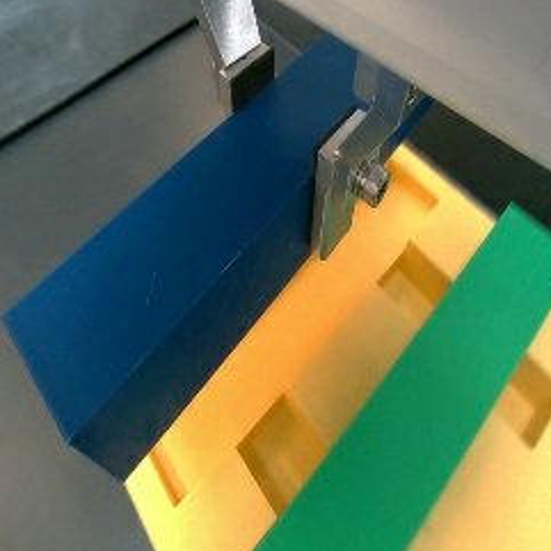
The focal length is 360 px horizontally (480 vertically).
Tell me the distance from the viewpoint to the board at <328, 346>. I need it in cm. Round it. 19
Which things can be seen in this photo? Blue block, green bar, yellow slotted tray, metal gripper fingers
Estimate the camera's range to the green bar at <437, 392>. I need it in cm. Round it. 15
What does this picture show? Metal gripper fingers are on either side of a long blue block, next to a yellow tray with recesses and a green bar lying across it.
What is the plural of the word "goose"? Geese
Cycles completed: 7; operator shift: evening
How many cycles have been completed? 7 cycles have been completed.
